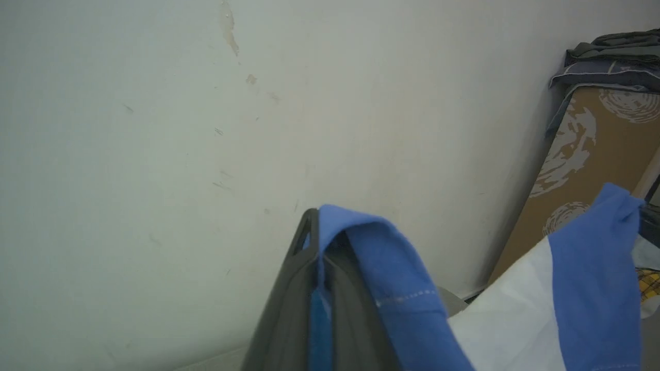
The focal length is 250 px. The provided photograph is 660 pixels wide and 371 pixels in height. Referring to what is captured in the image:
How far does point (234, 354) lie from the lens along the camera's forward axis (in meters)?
0.513

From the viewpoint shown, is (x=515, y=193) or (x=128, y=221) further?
(x=515, y=193)

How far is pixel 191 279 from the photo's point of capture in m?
0.488

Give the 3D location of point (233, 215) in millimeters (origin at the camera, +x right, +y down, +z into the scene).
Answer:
(-183, 33, 479)

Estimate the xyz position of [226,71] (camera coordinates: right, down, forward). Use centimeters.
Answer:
(-16.0, -19.6, 38.5)

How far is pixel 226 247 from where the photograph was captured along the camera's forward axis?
49.7 centimetres

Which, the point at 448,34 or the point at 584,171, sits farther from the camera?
the point at 584,171

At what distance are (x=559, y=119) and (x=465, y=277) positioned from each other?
0.672 meters

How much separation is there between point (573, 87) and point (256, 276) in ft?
3.619

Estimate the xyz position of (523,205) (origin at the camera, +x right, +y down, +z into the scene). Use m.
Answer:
(0.805, 0.031, 1.029)

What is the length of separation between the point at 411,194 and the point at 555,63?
669 millimetres

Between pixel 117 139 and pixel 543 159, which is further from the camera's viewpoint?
pixel 543 159

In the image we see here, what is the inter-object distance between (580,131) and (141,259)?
1.220 m

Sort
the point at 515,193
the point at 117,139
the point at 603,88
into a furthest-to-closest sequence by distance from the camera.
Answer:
the point at 515,193, the point at 603,88, the point at 117,139

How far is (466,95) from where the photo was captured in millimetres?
644

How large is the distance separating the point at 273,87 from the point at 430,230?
2.013 feet

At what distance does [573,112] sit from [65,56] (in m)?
1.224

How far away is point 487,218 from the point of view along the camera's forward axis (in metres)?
0.925

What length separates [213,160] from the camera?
1.400ft

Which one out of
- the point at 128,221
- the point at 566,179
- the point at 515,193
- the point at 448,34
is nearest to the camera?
the point at 128,221

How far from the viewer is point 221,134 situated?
0.418m

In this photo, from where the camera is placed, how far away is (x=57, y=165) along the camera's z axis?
1.090 ft

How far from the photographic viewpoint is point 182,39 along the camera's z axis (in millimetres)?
345
